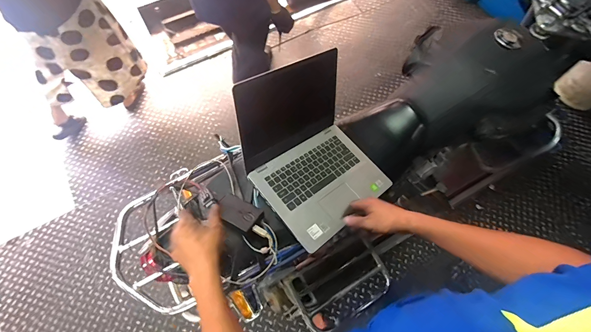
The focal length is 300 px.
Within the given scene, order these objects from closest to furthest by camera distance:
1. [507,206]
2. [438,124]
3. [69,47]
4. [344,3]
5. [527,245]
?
1. [527,245]
2. [438,124]
3. [69,47]
4. [507,206]
5. [344,3]

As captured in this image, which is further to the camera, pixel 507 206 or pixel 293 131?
pixel 507 206

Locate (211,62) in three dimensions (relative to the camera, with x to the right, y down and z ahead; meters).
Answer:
(-0.590, -0.730, 2.082)

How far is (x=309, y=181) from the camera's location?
778 mm

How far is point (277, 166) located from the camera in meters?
0.771

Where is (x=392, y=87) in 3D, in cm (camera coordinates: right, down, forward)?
(65.6, -53.4, 207.2)

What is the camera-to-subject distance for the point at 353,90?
6.699ft

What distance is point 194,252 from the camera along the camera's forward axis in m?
0.523

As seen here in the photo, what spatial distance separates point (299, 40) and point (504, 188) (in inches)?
61.95

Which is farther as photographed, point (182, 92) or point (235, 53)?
point (182, 92)

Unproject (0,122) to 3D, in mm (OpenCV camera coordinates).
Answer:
(-1918, -287, 1888)

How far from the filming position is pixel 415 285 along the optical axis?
5.101 feet

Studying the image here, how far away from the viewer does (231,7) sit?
1.174 m

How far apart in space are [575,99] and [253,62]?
201.7 centimetres

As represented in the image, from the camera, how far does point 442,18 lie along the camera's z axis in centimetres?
237.7

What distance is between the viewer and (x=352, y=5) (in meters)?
2.374

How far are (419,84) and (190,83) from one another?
1588 mm

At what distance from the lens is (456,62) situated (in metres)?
0.883

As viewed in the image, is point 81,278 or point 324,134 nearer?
point 324,134

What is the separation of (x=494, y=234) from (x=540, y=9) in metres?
0.853

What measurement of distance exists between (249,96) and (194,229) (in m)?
0.357

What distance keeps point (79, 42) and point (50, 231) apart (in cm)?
102.6

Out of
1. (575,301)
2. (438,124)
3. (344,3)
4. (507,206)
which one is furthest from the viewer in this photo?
(344,3)
